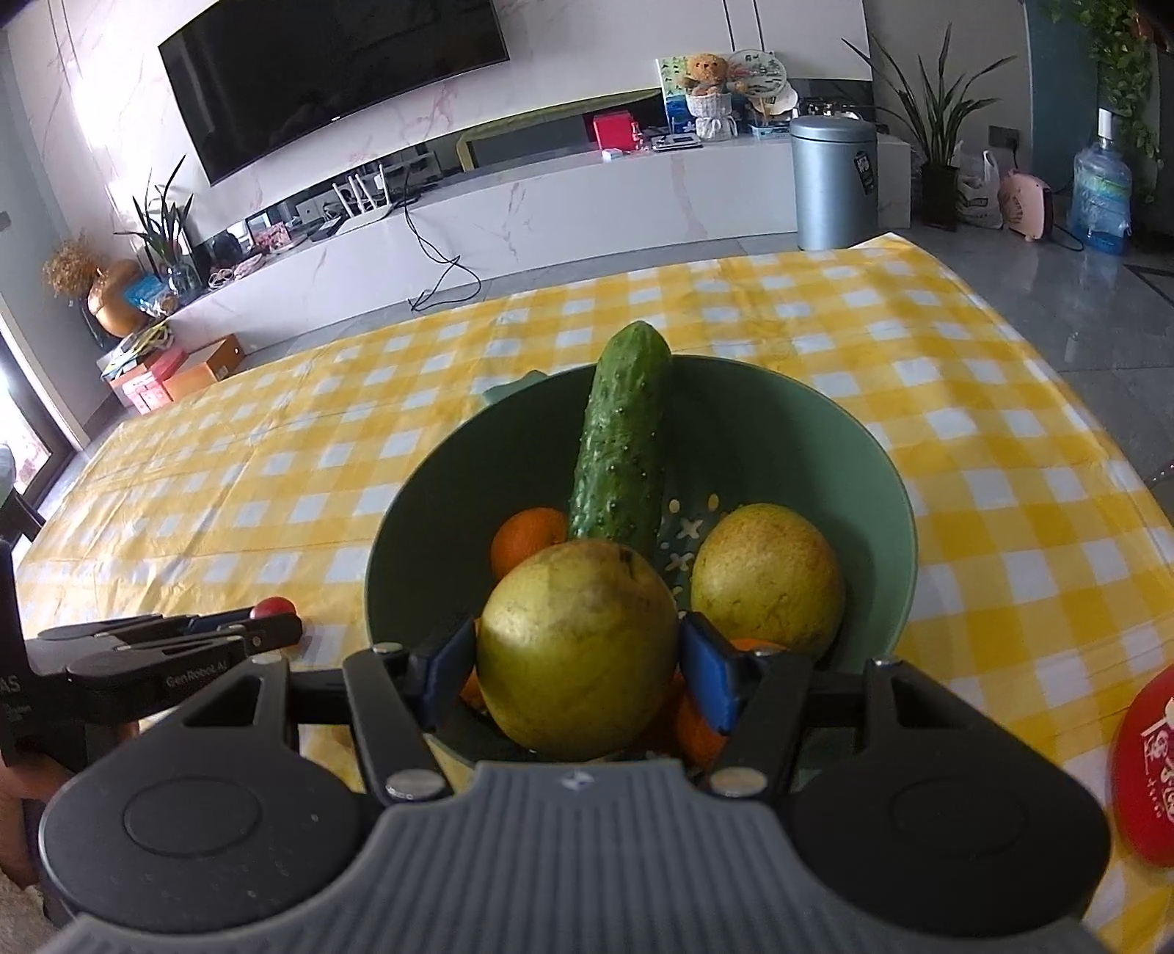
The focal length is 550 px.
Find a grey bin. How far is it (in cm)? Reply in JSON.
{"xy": [833, 150], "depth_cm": 110.6}
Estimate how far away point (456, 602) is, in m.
0.232
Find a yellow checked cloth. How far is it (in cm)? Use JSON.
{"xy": [254, 488], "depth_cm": 40.4}
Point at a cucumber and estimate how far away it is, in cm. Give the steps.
Pixel: (617, 494)
Opposite edges: (582, 431), (662, 443)
Apparent span = √((662 − 582)² + (443 − 431)²) = 81 px
True span ≈ 3.3 cm
Depth = focal length × true span ÷ apparent span = 550 × 3.3 ÷ 81 = 22.4 cm
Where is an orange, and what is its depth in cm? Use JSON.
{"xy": [536, 528], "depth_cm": 24.4}
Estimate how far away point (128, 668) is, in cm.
14.6
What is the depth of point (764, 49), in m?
1.271
